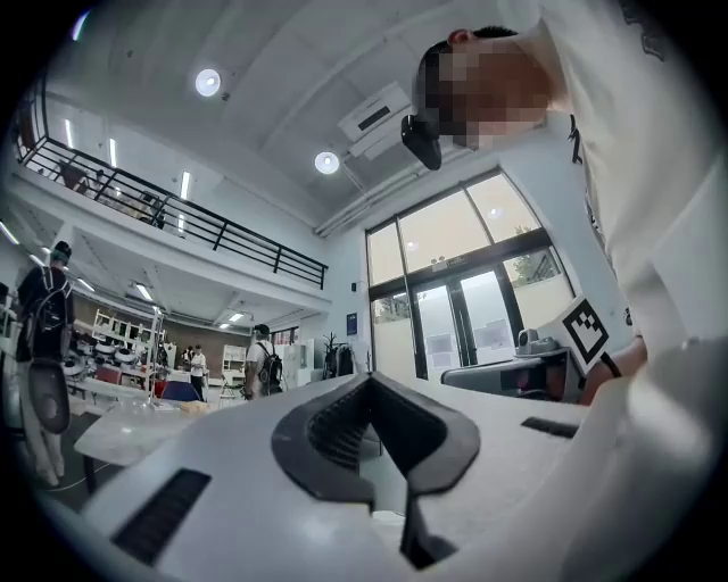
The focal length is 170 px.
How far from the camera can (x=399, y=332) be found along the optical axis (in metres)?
3.229

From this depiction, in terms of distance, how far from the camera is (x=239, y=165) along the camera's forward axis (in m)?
3.071

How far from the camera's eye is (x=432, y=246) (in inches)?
129.09

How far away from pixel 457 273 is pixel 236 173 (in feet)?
17.332

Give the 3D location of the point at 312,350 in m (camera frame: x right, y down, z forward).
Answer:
(-1.173, 1.375, 3.628)

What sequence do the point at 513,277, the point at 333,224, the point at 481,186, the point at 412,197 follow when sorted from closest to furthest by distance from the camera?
the point at 513,277 < the point at 481,186 < the point at 412,197 < the point at 333,224

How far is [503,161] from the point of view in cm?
246.1

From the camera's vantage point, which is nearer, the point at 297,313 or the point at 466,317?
the point at 466,317

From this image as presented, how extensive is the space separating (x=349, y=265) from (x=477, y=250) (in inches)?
108.88

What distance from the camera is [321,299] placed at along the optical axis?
13.286ft

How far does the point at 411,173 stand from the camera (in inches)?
132.13

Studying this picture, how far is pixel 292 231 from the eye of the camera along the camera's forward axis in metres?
4.204

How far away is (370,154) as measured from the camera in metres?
3.225

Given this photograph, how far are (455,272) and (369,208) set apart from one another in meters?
2.606

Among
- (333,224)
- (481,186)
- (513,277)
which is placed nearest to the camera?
(513,277)

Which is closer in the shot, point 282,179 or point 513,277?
point 513,277

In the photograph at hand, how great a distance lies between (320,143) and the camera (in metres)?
3.365

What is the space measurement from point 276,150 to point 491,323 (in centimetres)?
585.2

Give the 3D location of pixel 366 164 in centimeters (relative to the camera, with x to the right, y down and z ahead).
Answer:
(5.0, -311.6, 372.7)

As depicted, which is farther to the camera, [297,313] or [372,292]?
[297,313]

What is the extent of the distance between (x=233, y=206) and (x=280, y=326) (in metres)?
4.294

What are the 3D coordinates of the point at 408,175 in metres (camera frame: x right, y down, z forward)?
(0.998, -2.583, 3.423)

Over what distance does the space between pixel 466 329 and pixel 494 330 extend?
0.420 metres
